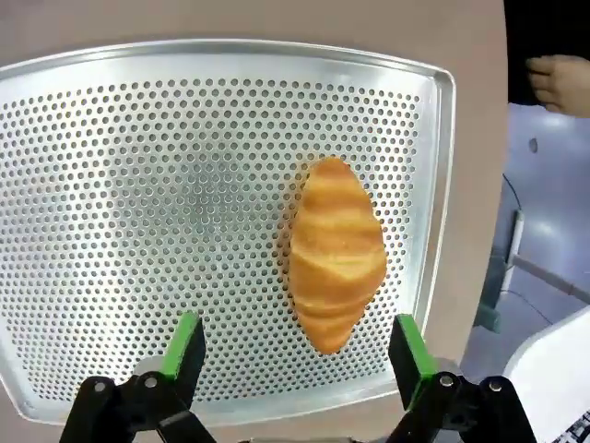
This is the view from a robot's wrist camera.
Distance to the spot at <468, 97> exceeds distance to the spot at <98, 210> by how much (mm)? Answer: 50 millimeters
Depth of the spot at <100, 296> from the viewer (mm)? Answer: 213 millimeters
camera to the spot at <328, 243> distance pls
Measure in mm. Answer: 201 millimeters
If I'm looking through this camera, how far away is the spot at <458, 199> (mm)? Answer: 272 millimeters
